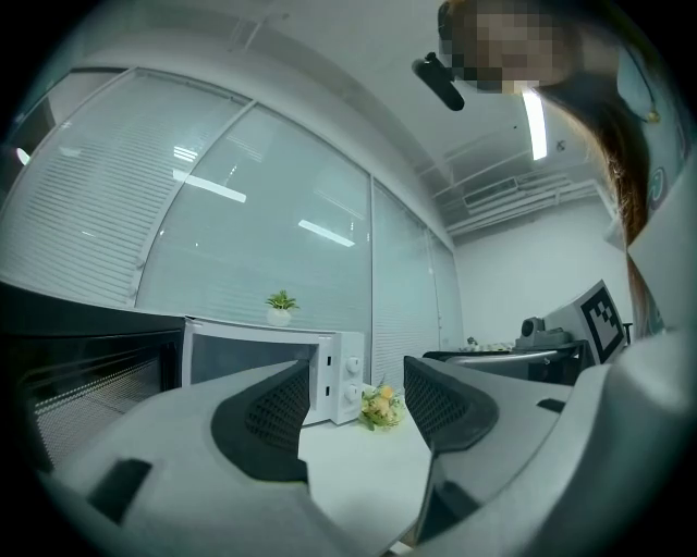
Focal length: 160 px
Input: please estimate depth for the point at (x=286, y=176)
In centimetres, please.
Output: 76.9 centimetres
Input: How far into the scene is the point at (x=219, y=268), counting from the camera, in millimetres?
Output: 508 millimetres
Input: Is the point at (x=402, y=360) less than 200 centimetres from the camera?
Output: yes
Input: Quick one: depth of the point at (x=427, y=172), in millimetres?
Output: 2226 millimetres
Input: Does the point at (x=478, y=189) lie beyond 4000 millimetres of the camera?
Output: no
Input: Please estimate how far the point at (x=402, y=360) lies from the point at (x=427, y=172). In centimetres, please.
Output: 269.0 centimetres
